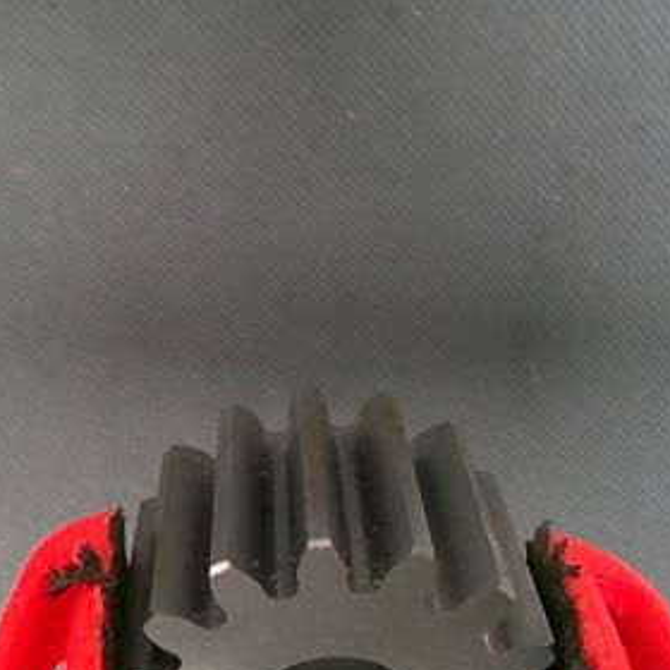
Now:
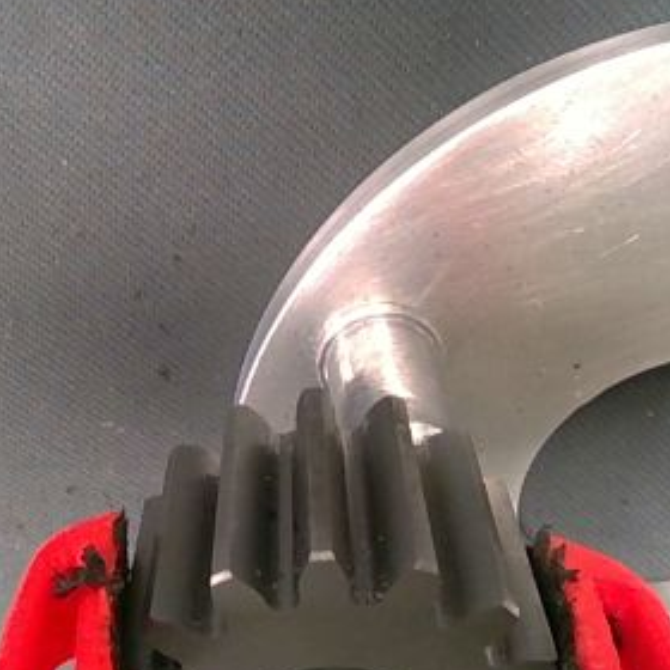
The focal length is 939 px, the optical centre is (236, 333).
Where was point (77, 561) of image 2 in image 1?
on the gripper
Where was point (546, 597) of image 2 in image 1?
on the gripper
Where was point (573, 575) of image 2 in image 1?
on the gripper
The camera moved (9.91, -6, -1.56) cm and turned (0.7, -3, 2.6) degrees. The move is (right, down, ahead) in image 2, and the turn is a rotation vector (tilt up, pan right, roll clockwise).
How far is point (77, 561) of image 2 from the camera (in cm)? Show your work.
Match in image 1: it moves with the camera, so can't triangulate
Depth by eye: about 8.5 cm
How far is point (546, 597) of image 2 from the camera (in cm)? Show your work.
Match in image 1: it moves with the camera, so can't triangulate
Depth by eye: about 8.3 cm
